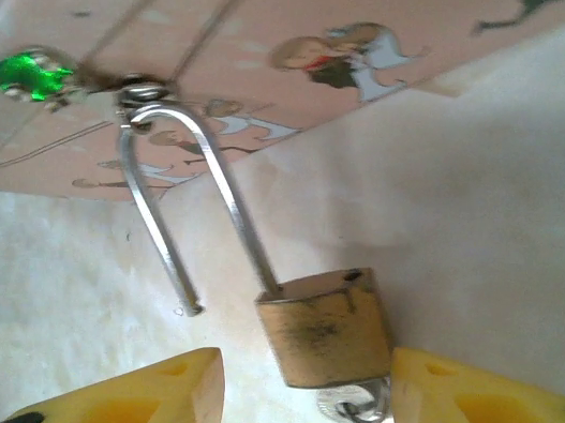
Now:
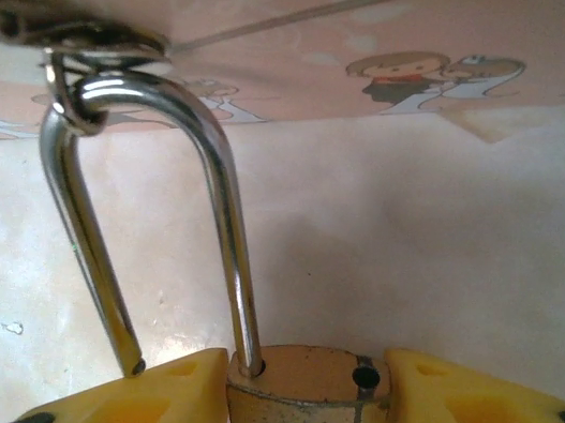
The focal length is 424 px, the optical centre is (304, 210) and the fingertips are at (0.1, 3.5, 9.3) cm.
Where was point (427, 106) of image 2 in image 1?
[386, 82]
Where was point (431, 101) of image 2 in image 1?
[380, 76]
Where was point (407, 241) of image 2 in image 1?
[407, 195]
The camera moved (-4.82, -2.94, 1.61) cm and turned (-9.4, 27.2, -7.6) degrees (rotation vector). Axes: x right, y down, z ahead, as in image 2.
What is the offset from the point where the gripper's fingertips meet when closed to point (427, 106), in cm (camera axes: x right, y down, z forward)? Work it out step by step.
Match in image 1: (386, 82)
Lens distortion: small
Without the rotation = (386, 82) rotated by (9.4, -27.2, 7.6) degrees = (202, -3)
Parallax in x = 202 - 427 = -225 px
Pixels from centre = 202 - 304 = -102 px
Depth = (focal length * move right - pixels from centre * move ahead) / parallax = (424 * (-4.82) - (-102) * 1.61) / (-225) = (-2043.68 - (-164.22)) / (-225) = -1879.46 / (-225) = 8.4 cm
Right of the camera = (x - centre x) * depth / focal length = (427 - 304) * 8.4 / 424 = 2.4 cm
Down from the camera = (y - centre y) * depth / focal length = (106 - 210) * 8.4 / 424 = -2.1 cm
Offset = (right, down, depth) - fingertips = (2.4, -2.1, 8.4) - (0.1, 3.5, 9.3) = (2.3, -5.6, -0.9) cm
Between the fingers? no
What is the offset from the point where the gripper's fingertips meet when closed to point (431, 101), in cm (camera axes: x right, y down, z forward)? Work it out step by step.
Match in image 1: (380, 76)
Lens distortion: small
Without the rotation = (380, 76) rotated by (9.4, -27.2, 7.6) degrees = (197, -12)
Parallax in x = 197 - 431 = -234 px
Pixels from centre = 197 - 304 = -107 px
Depth = (focal length * move right - pixels from centre * move ahead) / parallax = (424 * (-4.82) - (-107) * 1.61) / (-234) = (-2043.68 - (-172.27)) / (-234) = -1871.41 / (-234) = 8.0 cm
Right of the camera = (x - centre x) * depth / focal length = (431 - 304) * 8.0 / 424 = 2.4 cm
Down from the camera = (y - centre y) * depth / focal length = (101 - 210) * 8.0 / 424 = -2.1 cm
Offset = (right, down, depth) - fingertips = (2.4, -2.1, 8.0) - (0.1, 3.5, 9.3) = (2.3, -5.6, -1.3) cm
Between the fingers? no
